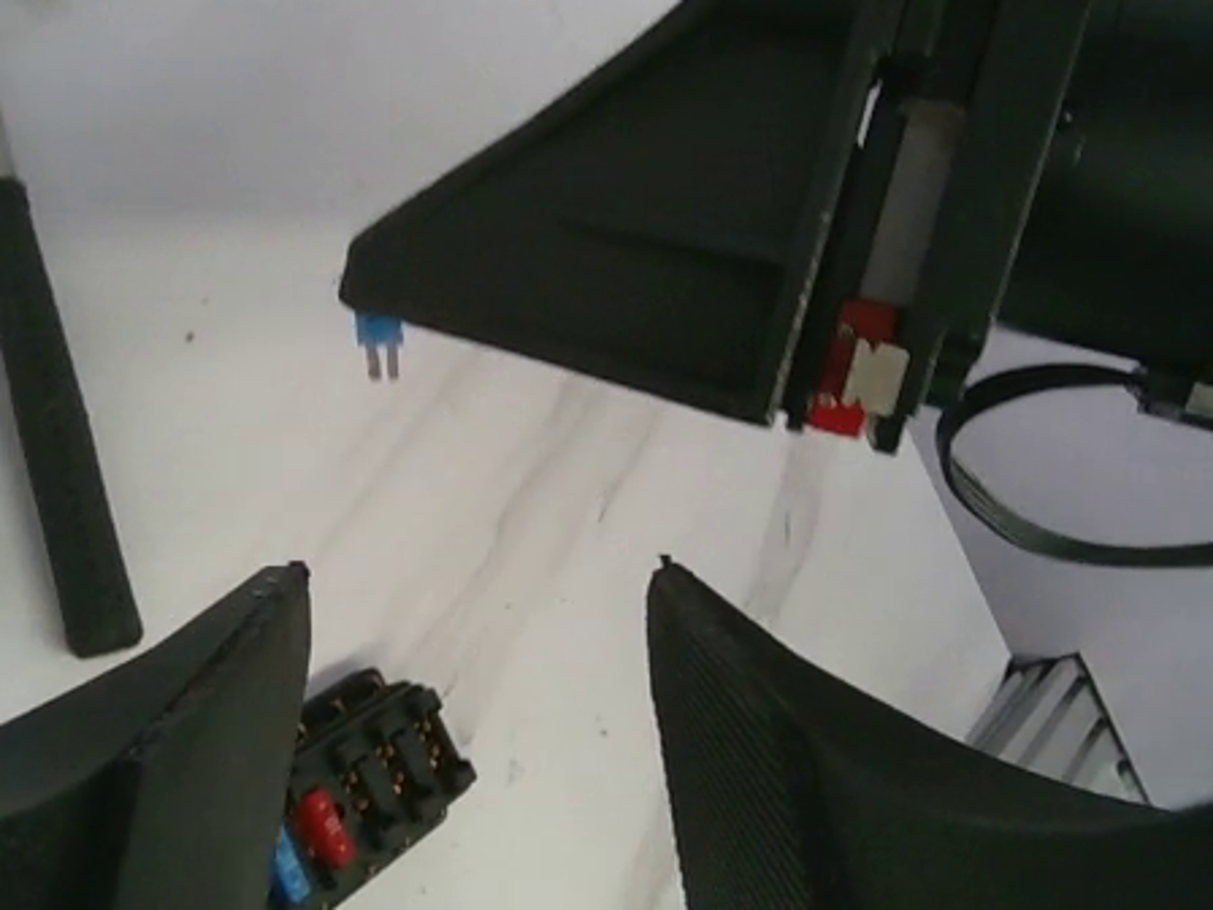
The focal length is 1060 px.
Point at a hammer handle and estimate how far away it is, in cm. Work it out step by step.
Pixel: (101, 616)
Opposite edges: (18, 423), (84, 407)
Size in the image = sqrt((84 - 18)^2 + (423 - 407)^2) = 68 px
Physical size ≈ 1.7 cm
Distance = focal length * physical size / size in the image = 1060 * 1.7 / 68 = 26.5 cm
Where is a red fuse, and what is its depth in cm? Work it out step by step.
Pixel: (323, 832)
Opposite edges: (306, 794), (340, 868)
Size in the image = sqrt((340 - 306)^2 + (868 - 794)^2) = 81 px
Physical size ≈ 2.0 cm
Distance = focal length * physical size / size in the image = 1060 * 2.0 / 81 = 26.2 cm
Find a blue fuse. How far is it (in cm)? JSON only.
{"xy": [293, 886], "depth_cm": 25.7}
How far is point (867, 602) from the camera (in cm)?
54.4
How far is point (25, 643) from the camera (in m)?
0.269
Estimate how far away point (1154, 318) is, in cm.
15.0
